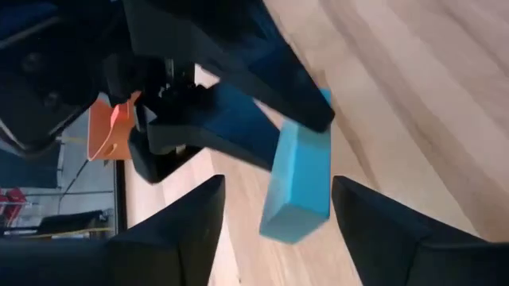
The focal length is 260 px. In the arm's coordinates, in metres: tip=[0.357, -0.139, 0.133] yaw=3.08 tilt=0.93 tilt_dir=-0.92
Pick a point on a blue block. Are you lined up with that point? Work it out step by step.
Blue block: at (297, 199)
Going straight down, the gripper lands at: (383, 207)
Gap right in the picture ≈ 0.026 m (measured parallel to the ground, though from here the point appears left of the landing spot)
Gap up in the picture ≈ -0.007 m (measured parallel to the ground, though from here the point appears above the landing spot)
Picture right, in the arm's axes = (cos(yaw), sin(yaw)) = (cos(3.08), sin(3.08)) = (-0.998, 0.062)
Picture up, in the arm's axes = (-sin(yaw), cos(yaw)) = (-0.062, -0.998)
Move = gap right * picture right + gap up * picture up = 0.026 * (-0.998, 0.062) + (-0.007) * (-0.062, -0.998) = (-0.026, 0.009) m
New position = tip + move = (0.357, -0.139) + (-0.026, 0.009) = (0.331, -0.130) m
Length of the move = sqrt((-0.026)^2 + 0.009^2) = 0.028 m
Lined up (within 0.02 m)? 0.028 >= 0.02, so no
